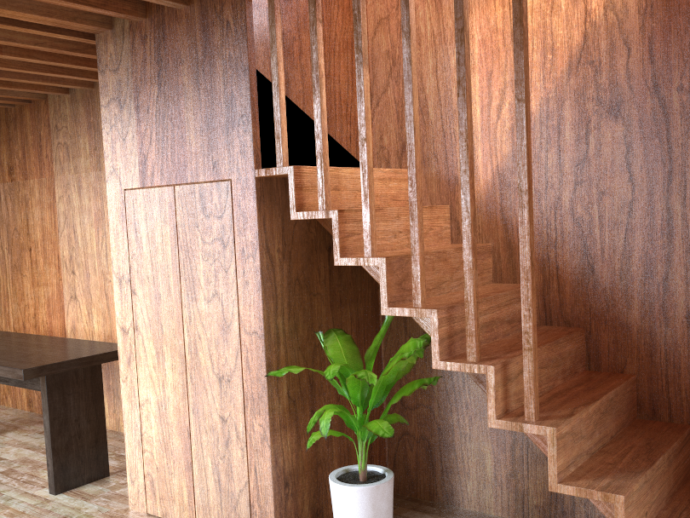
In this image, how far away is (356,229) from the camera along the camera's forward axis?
9.42 ft

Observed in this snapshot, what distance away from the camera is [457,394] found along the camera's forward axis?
349 centimetres

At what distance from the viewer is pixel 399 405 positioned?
369cm

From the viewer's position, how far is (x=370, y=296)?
3.65 m

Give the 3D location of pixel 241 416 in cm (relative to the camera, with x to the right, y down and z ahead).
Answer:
(-44, 66, 317)

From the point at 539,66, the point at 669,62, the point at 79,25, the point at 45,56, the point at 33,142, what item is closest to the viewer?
the point at 669,62

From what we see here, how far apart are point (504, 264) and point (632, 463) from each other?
1.06 m

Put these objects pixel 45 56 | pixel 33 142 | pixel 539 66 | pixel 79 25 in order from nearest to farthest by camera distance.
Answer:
1. pixel 539 66
2. pixel 79 25
3. pixel 45 56
4. pixel 33 142

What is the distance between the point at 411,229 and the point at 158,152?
1337 millimetres

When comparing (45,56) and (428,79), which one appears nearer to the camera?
(428,79)

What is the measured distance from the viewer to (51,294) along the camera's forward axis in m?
5.47

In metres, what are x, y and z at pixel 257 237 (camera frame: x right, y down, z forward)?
(-0.35, -0.09, 3.03)

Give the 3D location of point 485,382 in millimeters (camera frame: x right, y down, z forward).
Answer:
(531, 470, 2858)

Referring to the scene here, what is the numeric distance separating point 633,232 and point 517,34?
3.39 feet

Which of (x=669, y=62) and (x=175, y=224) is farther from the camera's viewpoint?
(x=175, y=224)

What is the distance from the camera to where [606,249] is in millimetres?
3022

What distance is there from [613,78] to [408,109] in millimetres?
920

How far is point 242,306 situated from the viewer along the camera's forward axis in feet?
10.2

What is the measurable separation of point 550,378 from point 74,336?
12.1 ft

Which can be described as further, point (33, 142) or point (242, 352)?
point (33, 142)

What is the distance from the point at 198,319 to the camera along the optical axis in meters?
3.29

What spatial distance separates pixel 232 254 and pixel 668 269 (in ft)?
5.63

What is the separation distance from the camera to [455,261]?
3066 millimetres
